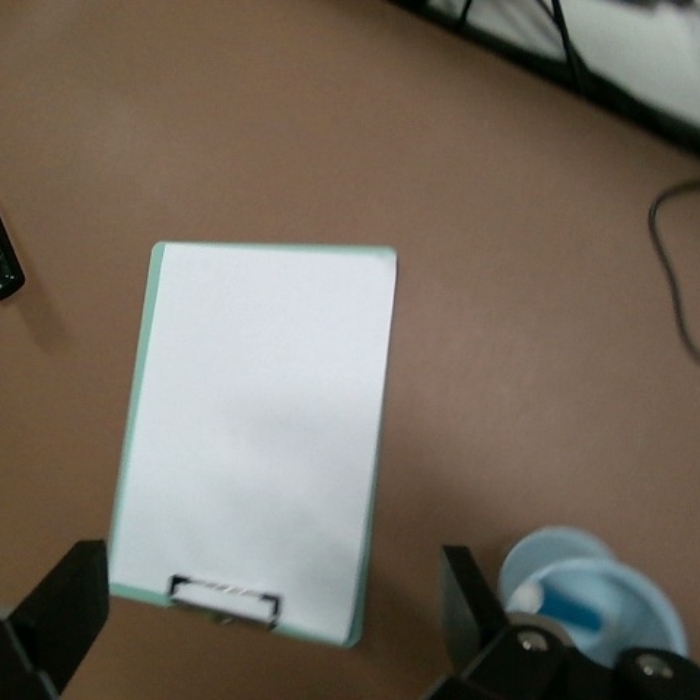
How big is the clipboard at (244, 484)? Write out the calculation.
True size ≈ 30.0 cm
Opposite edges: (232, 614), (268, 245)
Size in the image = √((268 − 232)² + (614 − 245)²) = 371 px
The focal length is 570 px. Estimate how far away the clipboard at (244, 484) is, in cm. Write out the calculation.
Distance from the camera = focal length × true size / size in the image = 570 × 30.0 / 371 = 46.1 cm
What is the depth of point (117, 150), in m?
0.536
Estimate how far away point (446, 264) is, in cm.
44.0
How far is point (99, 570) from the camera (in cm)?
14.5
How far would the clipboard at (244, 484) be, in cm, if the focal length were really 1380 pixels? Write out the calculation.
Distance from the camera = focal length × true size / size in the image = 1380 × 30.0 / 371 = 111.6 cm
